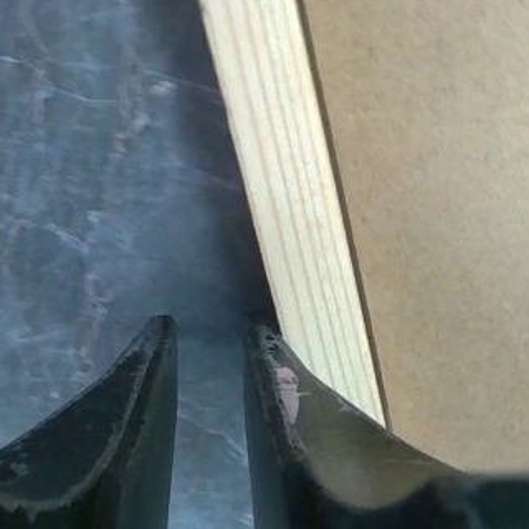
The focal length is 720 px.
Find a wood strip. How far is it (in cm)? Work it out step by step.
Position in the image: (303, 247)
Edges: (235, 141), (323, 119)
Size in pixels = √((323 − 235)² + (141 − 119)²) = 91 px
Physical size ≈ 1.7 cm
Depth = focal length × physical size / size in pixels = 720 × 1.7 / 91 = 13.5 cm
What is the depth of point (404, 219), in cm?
13.9
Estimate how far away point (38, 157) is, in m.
0.144
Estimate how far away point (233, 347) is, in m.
0.154
